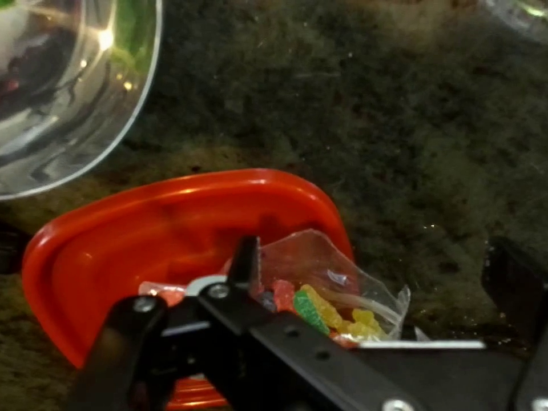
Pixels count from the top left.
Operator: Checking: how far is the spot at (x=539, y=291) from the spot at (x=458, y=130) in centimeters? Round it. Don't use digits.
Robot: eight centimetres
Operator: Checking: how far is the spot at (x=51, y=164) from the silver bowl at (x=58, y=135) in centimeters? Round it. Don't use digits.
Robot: one centimetre
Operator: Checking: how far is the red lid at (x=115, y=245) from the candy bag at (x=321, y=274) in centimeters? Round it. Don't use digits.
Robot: ten centimetres
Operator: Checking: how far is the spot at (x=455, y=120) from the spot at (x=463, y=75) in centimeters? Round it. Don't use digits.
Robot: two centimetres
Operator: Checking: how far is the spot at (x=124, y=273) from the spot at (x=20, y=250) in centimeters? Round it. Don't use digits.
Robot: five centimetres
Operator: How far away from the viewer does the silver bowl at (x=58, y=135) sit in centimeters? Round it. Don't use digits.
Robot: twelve centimetres
